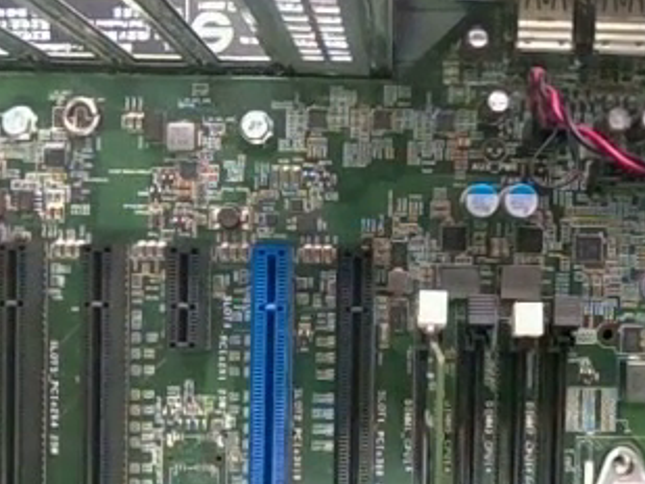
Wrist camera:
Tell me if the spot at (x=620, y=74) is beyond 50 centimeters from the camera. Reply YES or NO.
NO
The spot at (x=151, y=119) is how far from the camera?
About 21.0 centimeters.
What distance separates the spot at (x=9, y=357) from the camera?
It's roughly 20.7 centimeters from the lens.
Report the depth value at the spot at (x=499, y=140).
The spot at (x=499, y=140) sits about 20.3 centimeters away.
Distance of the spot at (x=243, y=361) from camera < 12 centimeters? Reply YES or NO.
NO
